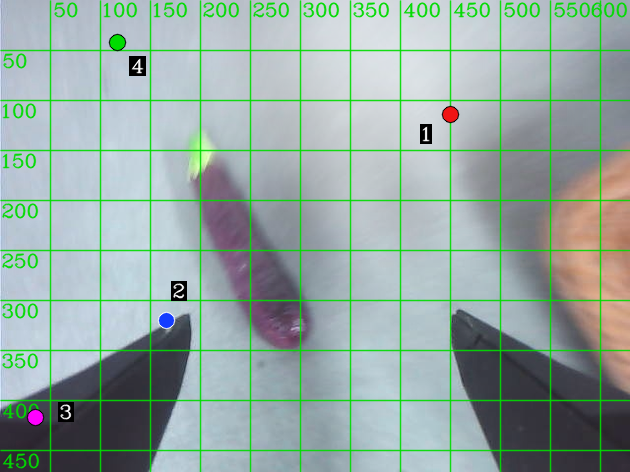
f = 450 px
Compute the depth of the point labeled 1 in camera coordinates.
14.2 in
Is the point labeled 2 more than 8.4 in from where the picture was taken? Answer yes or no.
yes
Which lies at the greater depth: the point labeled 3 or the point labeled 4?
the point labeled 4
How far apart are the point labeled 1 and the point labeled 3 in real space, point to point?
13.7 in
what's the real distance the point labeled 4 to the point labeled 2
9.4 in
